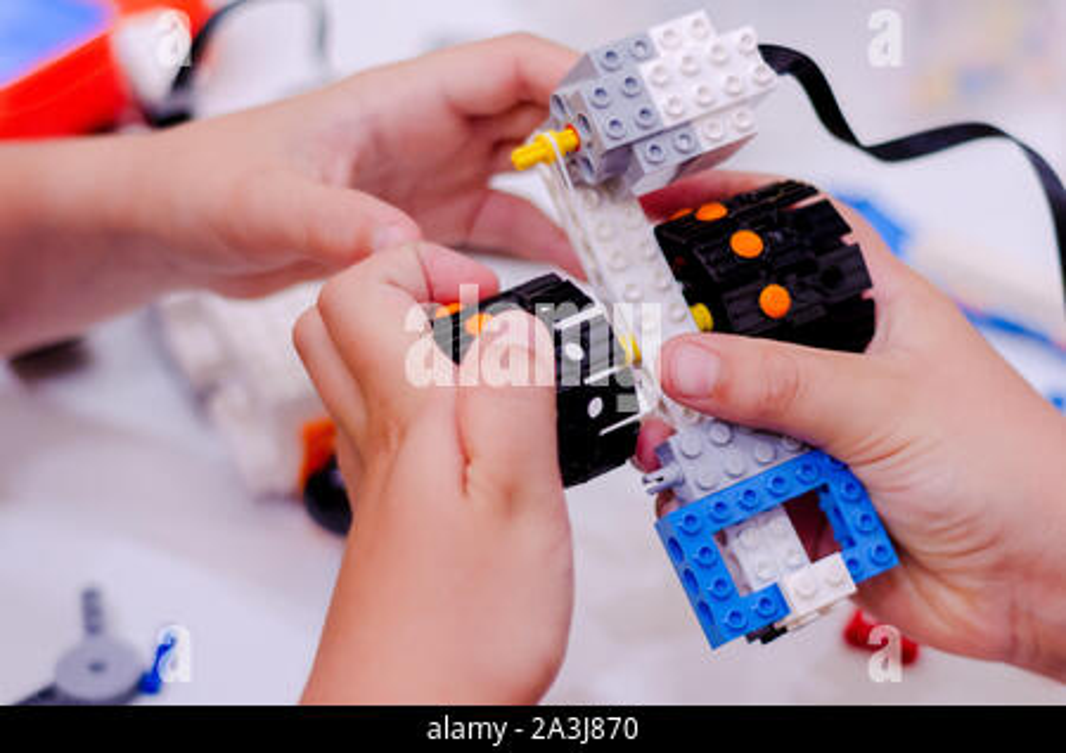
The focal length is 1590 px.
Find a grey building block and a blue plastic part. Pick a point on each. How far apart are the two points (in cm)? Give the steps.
Grey building block: at (716, 458), depth ~ 39.5 cm
Blue plastic part: at (749, 503), depth ~ 38.9 cm
Gap in the image plane ~ 1.3 cm
Depth gap = 39.5 - 38.9 = 0.6 cm
Distance = sqrt(gap in the image plane**2 + depth gap**2) = sqrt(1.3**2 + 0.6**2) = 1.4 cm
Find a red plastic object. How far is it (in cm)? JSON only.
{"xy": [863, 638], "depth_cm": 46.0}
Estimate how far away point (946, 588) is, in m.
0.426
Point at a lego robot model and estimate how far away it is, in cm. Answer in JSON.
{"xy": [723, 292], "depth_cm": 39.7}
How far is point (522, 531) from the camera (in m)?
0.345
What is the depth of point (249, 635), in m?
0.462
